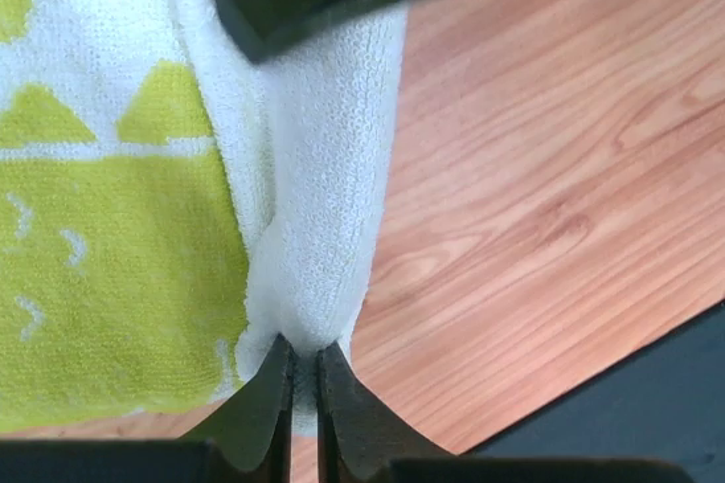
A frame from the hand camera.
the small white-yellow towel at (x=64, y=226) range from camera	13 centimeters
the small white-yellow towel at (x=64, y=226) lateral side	left
